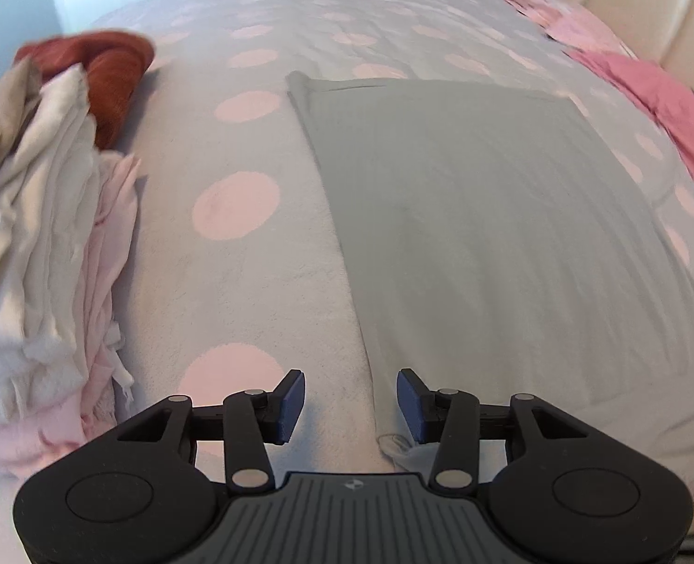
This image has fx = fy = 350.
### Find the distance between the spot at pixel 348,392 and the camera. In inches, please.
8 inches.

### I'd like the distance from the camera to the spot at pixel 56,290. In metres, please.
0.12 metres.

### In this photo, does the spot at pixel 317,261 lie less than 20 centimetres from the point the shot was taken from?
No.

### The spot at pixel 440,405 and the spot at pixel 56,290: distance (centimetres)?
17 centimetres.

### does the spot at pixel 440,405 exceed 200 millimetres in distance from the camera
No.

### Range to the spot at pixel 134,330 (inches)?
8 inches.

